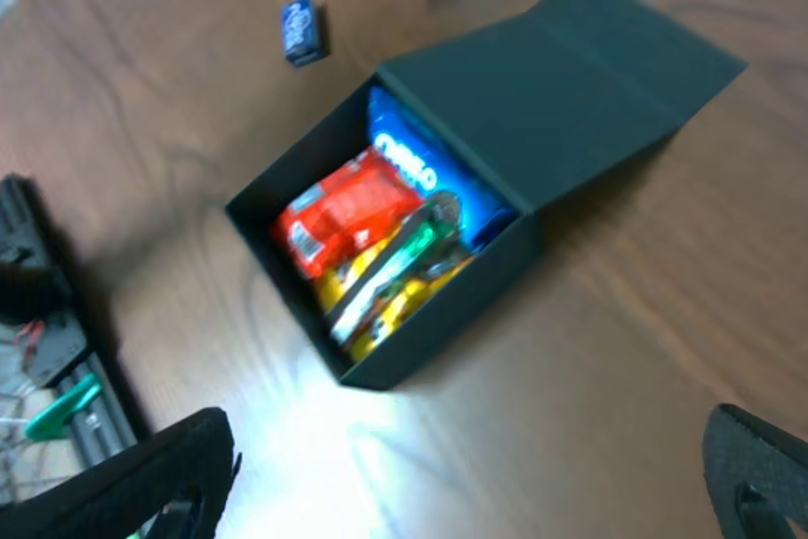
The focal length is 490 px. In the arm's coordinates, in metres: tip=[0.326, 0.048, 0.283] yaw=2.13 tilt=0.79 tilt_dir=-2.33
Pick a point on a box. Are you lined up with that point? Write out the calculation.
Box: at (560, 89)
Spot straight below the gripper: (555, 439)
Offset right in the image ≈ 0.021 m
Offset up in the image ≈ 0.288 m
Image right, in the arm's axes = (cos(yaw), sin(yaw)) = (cos(2.13), sin(2.13)) = (-0.531, 0.848)
Image up, in the arm's axes = (-sin(yaw), cos(yaw)) = (-0.848, -0.531)
Move = offset right · image right + offset up · image up = 0.021 · (-0.531, 0.848) + 0.288 · (-0.848, -0.531) = (-0.255, -0.135) m
Goal = tip + move = (0.326, 0.048) + (-0.255, -0.135) = (0.071, -0.087) m
Distance to move = √((-0.255)² + (-0.135)²) = 0.289 m
Lined up (within 0.02 m)? 0.289 ≥ 0.02, so no
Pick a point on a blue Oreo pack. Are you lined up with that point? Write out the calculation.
Blue Oreo pack: at (403, 139)
Spot straight below the gripper: (555, 439)
Offset right in the image ≈ -0.108 m
Offset up in the image ≈ 0.231 m
Image right, in the arm's axes = (cos(yaw), sin(yaw)) = (cos(2.13), sin(2.13)) = (-0.531, 0.848)
Image up, in the arm's axes = (-sin(yaw), cos(yaw)) = (-0.848, -0.531)
Move = offset right · image right + offset up · image up = -0.108 · (-0.531, 0.848) + 0.231 · (-0.848, -0.531) = (-0.139, -0.214) m
Goal = tip + move = (0.326, 0.048) + (-0.139, -0.214) = (0.187, -0.166) m
Distance to move = √((-0.139)² + (-0.214)²) = 0.255 m
Lined up (within 0.02 m)? 0.255 ≥ 0.02, so no
